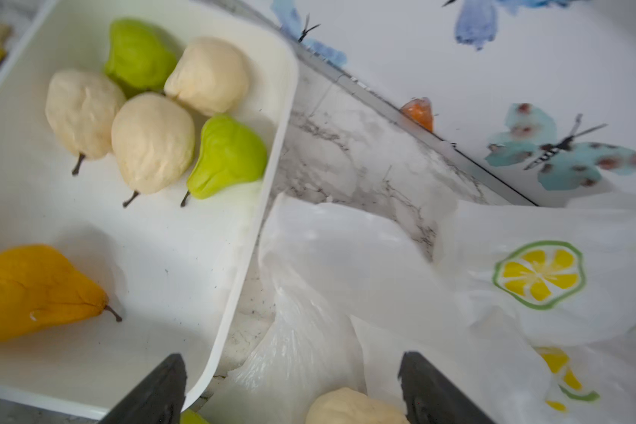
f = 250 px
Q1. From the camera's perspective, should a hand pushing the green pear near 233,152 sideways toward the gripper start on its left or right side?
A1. left

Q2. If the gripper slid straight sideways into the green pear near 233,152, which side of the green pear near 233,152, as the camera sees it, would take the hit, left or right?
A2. right

